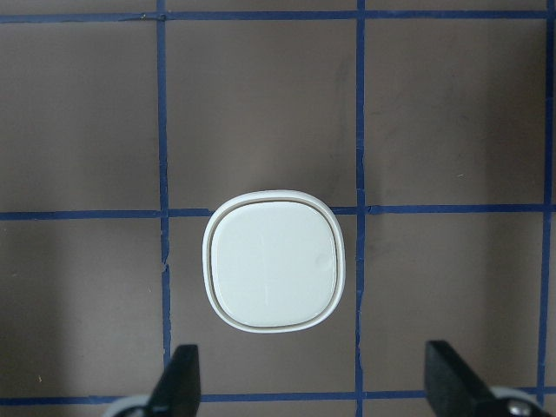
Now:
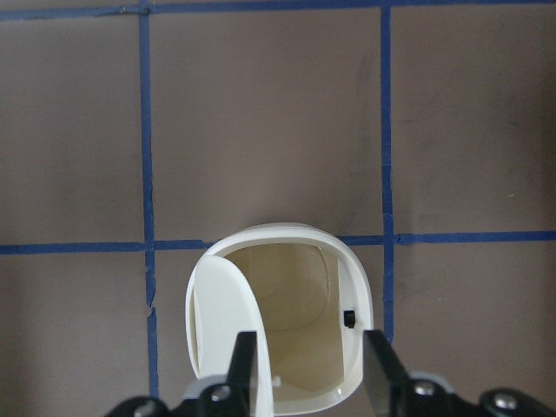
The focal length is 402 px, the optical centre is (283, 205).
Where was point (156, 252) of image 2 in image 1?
[170, 218]
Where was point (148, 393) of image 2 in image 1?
[162, 335]
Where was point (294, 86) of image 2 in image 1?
[285, 82]
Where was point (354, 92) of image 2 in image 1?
[335, 88]
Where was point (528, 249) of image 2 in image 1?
[474, 219]
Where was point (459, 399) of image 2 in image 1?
on the gripper
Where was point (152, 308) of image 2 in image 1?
[166, 265]
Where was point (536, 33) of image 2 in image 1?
[483, 42]
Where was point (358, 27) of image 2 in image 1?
[338, 34]
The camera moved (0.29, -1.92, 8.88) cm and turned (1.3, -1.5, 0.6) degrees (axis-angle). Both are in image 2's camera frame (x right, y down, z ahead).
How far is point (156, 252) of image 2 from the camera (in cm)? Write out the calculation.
Same point in image 1: (170, 218)
Lens distortion: small
With the camera's turn undone = (170, 218) rotated by (-1.3, 1.5, -0.6) degrees = (181, 228)
Shift in x = 181 - 156 = 25 px
Pixels from centre = 181 - 283 = -102 px
Depth = (focal length * move right - pixels from centre * move ahead) / shift = (402 * 0.29 - (-102) * 8.88) / 25 = (116.58 - (-905.76)) / 25 = 1022.34 / 25 = 40.9 cm
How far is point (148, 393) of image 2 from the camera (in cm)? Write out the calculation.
Same point in image 1: (162, 335)
Lens distortion: small
With the camera's turn undone = (162, 335) rotated by (-1.3, 1.5, -0.6) degrees = (174, 345)
Shift in y = 345 - 393 = -48 px
Pixels from centre = 345 - 205 = 140 px
Depth = (focal length * move down - pixels from centre * move ahead) / shift = (402 * (-1.92) - 140 * 8.88) / (-48) = (-771.84 - 1243.2) / (-48) = -2015.04 / (-48) = 42.0 cm
